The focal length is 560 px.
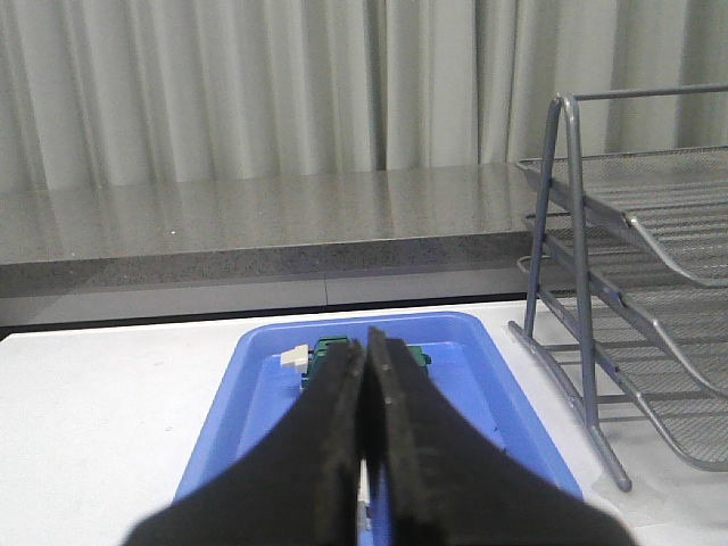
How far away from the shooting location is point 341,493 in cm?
7.5

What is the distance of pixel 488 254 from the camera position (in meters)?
0.72

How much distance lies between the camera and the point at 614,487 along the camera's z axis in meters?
0.40

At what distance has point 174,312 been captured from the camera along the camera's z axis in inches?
29.24

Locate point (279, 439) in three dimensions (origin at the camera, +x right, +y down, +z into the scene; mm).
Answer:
(-12, 27, 80)

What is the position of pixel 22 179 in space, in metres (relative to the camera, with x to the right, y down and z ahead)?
(-0.811, -0.162, 1.331)

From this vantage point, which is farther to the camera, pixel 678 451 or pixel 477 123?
pixel 477 123

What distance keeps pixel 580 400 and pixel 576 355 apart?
4.34 inches

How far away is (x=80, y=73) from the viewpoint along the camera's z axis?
1.26 metres

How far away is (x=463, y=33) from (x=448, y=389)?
0.90 metres

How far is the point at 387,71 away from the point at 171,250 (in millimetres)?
700

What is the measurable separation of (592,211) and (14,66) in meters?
1.32

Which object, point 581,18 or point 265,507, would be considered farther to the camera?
point 581,18

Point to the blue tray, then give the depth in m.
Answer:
(250, 397), 0.533 m

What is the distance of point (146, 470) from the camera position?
450 millimetres

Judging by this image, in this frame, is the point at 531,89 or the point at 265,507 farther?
the point at 531,89

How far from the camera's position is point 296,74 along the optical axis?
1.22 meters

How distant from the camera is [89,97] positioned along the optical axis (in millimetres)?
1268
